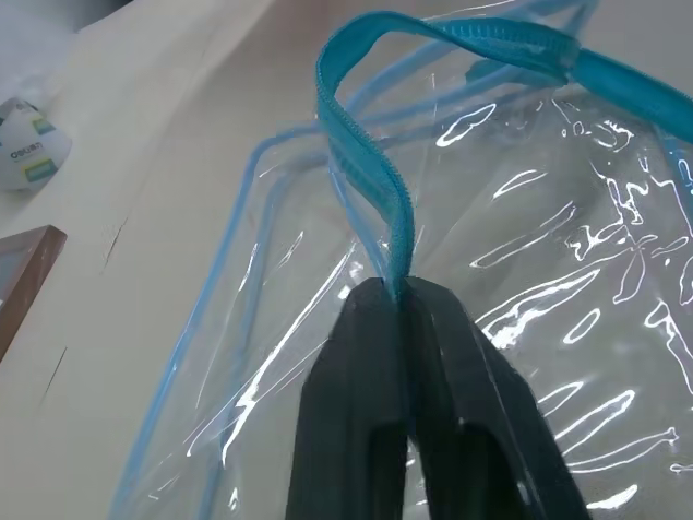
The distance from the camera to the surface at column 19, row 354 is 11 inches.
The surface at column 33, row 243 has a depth from the camera of 12 inches.
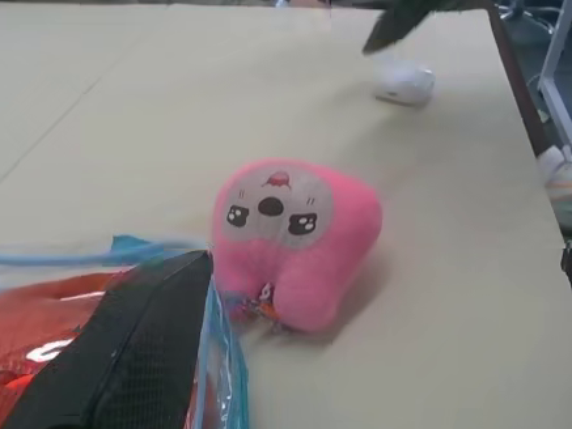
The distance from the camera to the surface at column 178, row 296 is 3 inches.
The surface at column 339, row 277 has a depth from the camera of 10 inches.
